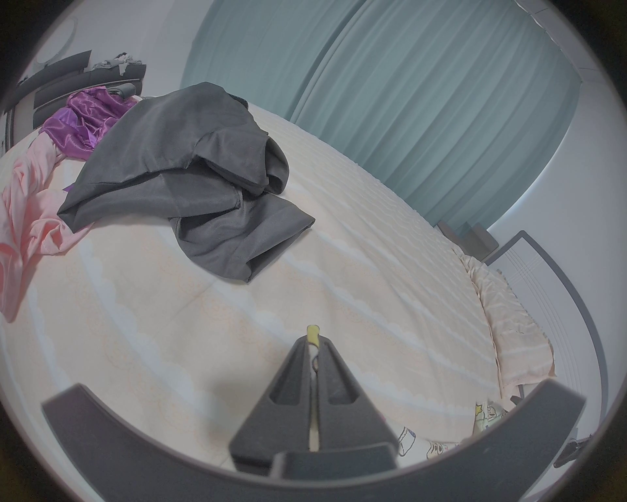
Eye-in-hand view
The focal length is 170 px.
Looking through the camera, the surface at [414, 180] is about 41 inches away.
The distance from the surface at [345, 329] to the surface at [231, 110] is 14 inches.
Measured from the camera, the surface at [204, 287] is 5 inches away.
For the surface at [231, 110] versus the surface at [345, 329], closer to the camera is the surface at [345, 329].
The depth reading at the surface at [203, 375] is 3 inches.
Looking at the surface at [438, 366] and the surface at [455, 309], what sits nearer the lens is the surface at [438, 366].
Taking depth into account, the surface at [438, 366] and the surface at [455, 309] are 9 inches apart.
